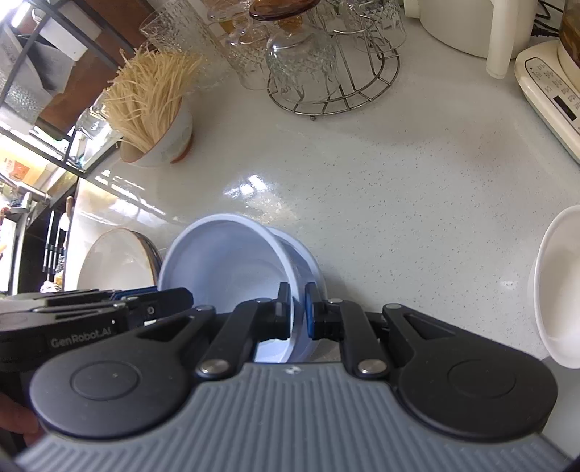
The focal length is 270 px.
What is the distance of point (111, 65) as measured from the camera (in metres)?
0.281

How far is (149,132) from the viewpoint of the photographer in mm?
298

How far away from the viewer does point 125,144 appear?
311 mm

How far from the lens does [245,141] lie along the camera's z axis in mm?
307

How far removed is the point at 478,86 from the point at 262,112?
0.862ft

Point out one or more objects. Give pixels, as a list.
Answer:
- small white bowl (558, 287)

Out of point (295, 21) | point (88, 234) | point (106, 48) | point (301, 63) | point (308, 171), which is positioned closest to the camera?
point (295, 21)

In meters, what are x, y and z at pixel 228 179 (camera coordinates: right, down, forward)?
(-0.075, -0.049, 0.297)

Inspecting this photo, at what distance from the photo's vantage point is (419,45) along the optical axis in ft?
0.867

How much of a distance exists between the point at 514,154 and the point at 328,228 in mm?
200

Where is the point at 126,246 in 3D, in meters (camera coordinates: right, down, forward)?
(-0.194, 0.028, 0.266)

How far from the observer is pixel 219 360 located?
0.057 m

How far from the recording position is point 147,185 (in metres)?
0.357

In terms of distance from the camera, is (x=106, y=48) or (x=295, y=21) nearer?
(x=295, y=21)

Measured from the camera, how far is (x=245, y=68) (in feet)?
0.842

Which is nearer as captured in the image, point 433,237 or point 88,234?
point 433,237

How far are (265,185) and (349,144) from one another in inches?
3.73

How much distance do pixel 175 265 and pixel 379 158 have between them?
0.197 meters
